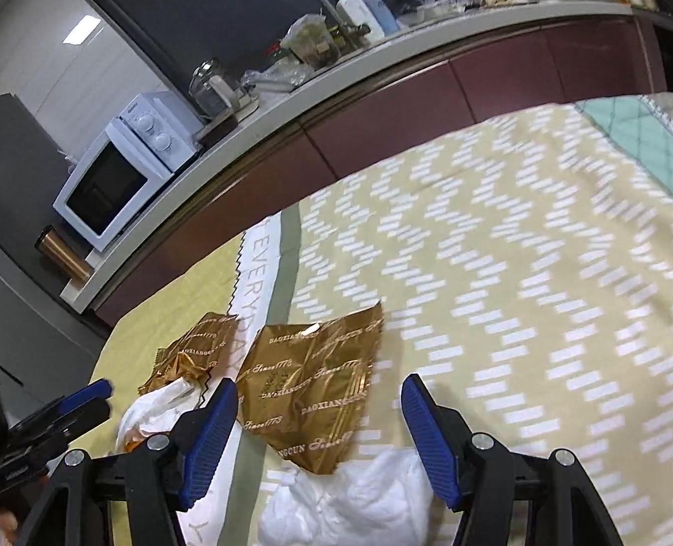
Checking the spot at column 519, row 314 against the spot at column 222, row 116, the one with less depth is the spot at column 519, row 314.
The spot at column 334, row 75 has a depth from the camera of 48.5 cm.
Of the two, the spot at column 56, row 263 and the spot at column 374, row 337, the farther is the spot at column 56, row 263.
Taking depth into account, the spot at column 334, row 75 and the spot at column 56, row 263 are 84.4 cm apart.
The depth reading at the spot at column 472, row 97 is 54.1 cm.
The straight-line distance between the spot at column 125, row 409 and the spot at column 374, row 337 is 28.7 cm.
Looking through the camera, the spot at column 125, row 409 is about 24.5 cm away.
